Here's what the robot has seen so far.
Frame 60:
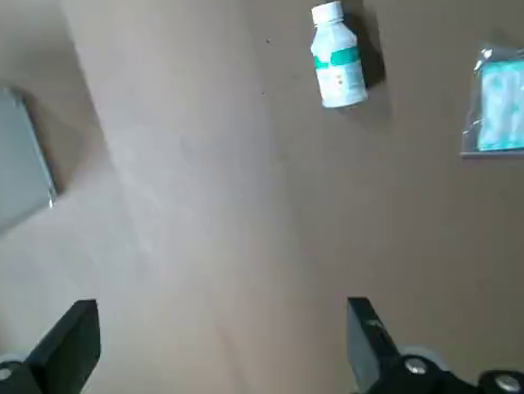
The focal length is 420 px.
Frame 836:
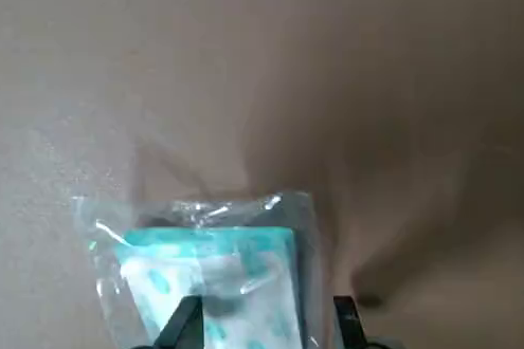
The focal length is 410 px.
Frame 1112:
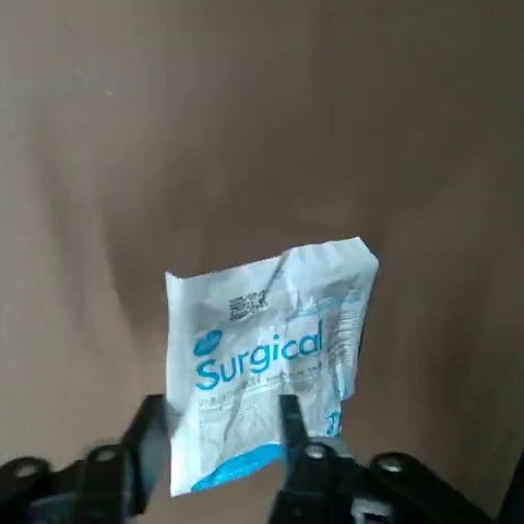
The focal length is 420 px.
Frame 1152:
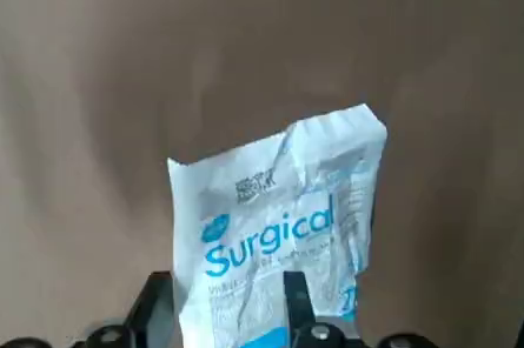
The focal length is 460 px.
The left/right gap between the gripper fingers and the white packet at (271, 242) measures 0.014 m to the right.
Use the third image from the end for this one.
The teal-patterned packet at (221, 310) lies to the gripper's left.
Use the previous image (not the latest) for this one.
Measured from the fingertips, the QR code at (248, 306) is 0.051 m away.
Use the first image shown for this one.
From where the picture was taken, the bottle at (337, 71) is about 0.408 m away.
